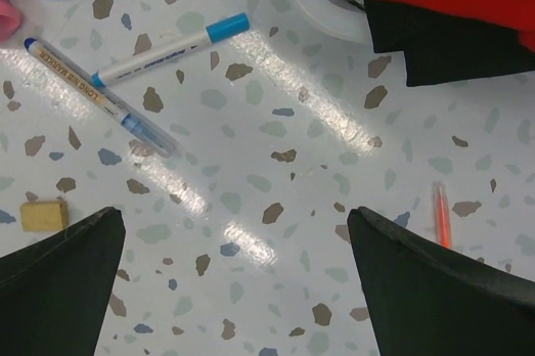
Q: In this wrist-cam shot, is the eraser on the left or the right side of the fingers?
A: left
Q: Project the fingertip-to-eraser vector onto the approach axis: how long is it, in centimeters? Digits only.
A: 8.9
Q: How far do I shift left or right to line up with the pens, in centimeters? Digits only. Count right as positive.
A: -4.8
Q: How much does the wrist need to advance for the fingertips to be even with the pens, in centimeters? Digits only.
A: 16.9
